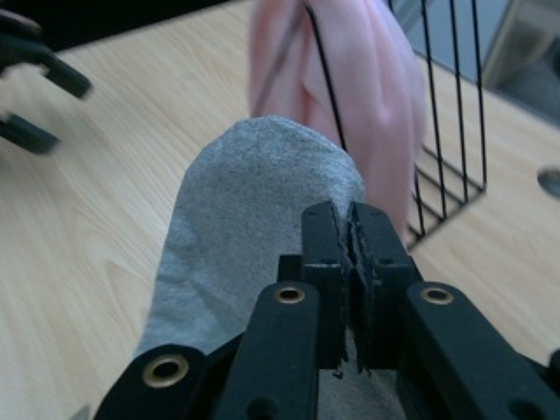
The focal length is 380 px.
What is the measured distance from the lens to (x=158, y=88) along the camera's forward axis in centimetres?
47.5

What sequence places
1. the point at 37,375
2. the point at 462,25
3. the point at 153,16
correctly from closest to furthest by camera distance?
the point at 37,375
the point at 462,25
the point at 153,16

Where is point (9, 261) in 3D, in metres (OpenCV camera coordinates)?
(-0.217, 0.042, 0.320)

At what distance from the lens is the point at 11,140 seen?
32.3 cm

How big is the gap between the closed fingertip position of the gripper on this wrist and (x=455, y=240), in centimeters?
25.5

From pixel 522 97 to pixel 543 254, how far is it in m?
1.46

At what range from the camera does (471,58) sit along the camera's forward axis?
1377 mm

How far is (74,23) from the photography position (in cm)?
136.3

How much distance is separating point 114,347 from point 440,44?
1581mm

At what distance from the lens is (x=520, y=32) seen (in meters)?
1.32

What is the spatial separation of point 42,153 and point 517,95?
167.8 centimetres

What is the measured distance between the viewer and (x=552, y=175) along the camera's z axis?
1.229ft

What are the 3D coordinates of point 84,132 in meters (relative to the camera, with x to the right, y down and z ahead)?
(-0.209, -0.084, 0.423)

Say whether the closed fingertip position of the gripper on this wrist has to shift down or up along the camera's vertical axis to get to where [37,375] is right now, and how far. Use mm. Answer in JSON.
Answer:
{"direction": "down", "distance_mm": 101}

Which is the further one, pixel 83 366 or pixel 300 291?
pixel 83 366

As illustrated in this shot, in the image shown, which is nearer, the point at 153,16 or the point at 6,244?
the point at 6,244

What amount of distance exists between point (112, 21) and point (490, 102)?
1.42 metres

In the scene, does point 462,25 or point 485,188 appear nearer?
point 485,188

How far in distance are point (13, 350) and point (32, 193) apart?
15.3 centimetres

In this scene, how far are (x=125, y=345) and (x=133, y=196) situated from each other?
0.466 ft

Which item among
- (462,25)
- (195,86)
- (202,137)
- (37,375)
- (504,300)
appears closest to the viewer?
(37,375)

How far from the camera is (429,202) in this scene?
35.2 cm

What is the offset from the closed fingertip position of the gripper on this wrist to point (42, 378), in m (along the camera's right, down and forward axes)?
(-0.174, 0.103, 0.150)

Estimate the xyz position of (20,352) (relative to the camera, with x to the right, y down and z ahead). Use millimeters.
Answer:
(-178, 98, 273)

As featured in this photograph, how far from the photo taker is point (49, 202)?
360mm

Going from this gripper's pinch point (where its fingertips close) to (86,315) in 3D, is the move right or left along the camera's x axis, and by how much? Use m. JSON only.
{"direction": "left", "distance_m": 0.159}

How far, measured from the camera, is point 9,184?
37.5 cm
